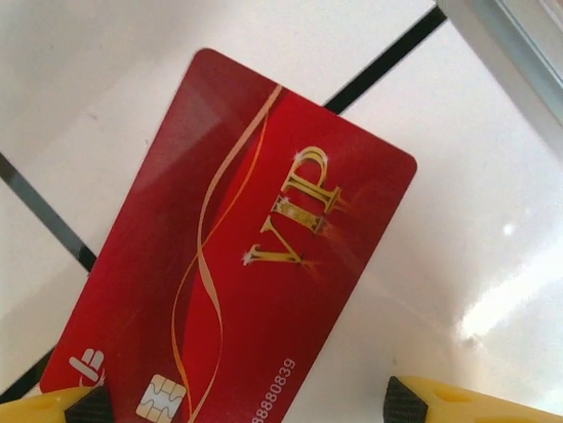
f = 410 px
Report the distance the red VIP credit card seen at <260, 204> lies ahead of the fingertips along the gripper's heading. Approximately 1.6 cm
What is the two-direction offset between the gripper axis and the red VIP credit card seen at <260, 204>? 0.4 cm right and 4.2 cm up
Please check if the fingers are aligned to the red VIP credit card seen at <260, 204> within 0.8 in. No
